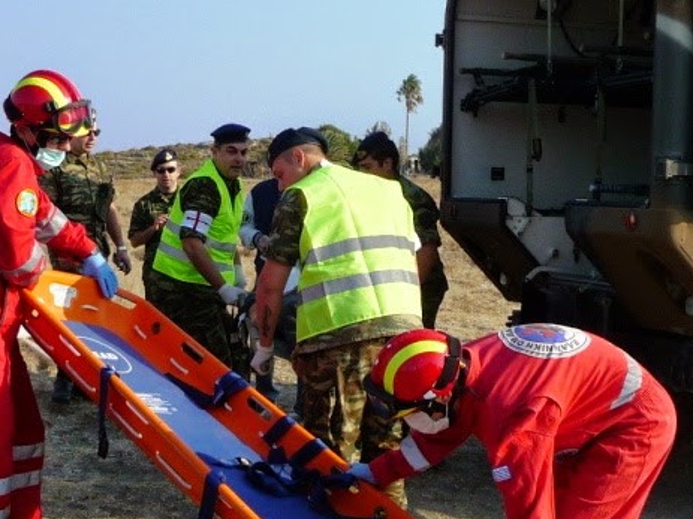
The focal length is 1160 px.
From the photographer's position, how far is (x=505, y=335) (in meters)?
3.72

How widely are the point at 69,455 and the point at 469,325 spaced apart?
521 cm

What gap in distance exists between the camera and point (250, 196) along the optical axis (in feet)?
24.6

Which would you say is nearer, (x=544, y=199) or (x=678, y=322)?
(x=678, y=322)

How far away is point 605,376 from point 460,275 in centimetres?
1047

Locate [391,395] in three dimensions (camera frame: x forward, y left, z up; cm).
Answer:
(351, -13, -41)

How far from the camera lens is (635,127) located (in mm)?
6900

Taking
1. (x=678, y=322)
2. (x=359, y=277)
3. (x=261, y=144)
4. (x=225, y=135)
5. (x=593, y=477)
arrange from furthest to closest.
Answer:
(x=261, y=144) → (x=225, y=135) → (x=678, y=322) → (x=359, y=277) → (x=593, y=477)

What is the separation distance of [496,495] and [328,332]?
2.04 meters

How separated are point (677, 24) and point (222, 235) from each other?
2.65 meters

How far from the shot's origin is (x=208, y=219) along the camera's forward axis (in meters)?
6.19

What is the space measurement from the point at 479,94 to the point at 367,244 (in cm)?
235

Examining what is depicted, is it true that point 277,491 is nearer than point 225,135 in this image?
Yes

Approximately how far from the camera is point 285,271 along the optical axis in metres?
4.55

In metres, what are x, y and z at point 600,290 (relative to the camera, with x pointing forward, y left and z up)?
(5.66, -1.23, -0.15)

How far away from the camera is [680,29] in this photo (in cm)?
486

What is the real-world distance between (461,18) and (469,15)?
0.16 feet

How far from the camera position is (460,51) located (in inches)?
259

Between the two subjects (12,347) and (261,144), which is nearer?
(12,347)

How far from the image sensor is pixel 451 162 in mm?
6665

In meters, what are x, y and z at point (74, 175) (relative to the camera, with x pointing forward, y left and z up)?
(7.27, 1.72, 0.53)

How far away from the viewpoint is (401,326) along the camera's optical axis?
445 cm

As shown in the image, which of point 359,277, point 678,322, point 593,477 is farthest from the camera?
point 678,322
